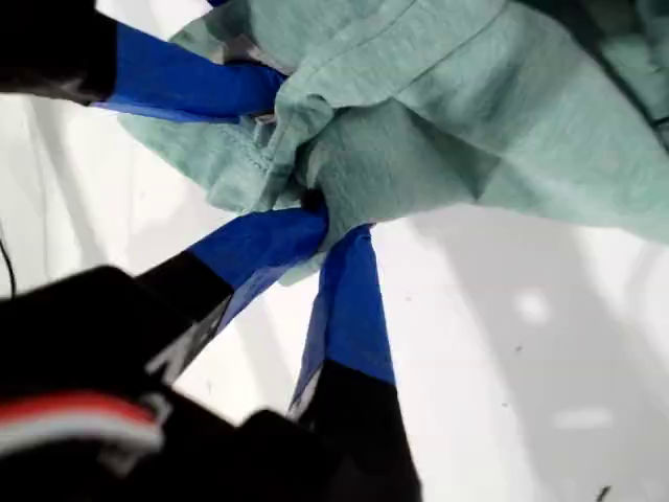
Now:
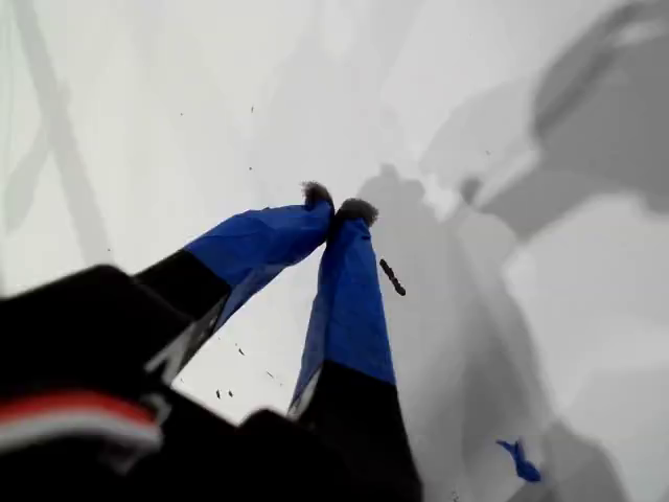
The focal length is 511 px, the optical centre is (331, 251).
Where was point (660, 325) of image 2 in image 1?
out of view
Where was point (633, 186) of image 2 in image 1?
out of view
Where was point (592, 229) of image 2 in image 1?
out of view
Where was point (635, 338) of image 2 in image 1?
out of view
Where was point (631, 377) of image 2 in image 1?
out of view
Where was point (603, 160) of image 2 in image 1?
out of view
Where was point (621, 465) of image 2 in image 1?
out of view
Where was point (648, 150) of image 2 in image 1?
out of view
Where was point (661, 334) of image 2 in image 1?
out of view
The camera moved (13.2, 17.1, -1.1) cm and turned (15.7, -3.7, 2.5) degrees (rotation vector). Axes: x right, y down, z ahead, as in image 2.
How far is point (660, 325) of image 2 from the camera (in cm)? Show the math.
Same point in image 1: out of view, so can't triangulate
Estimated depth ≈ 12.1 cm
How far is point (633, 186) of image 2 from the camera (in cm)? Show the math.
Same point in image 1: out of view, so can't triangulate
Estimated depth ≈ 11.9 cm
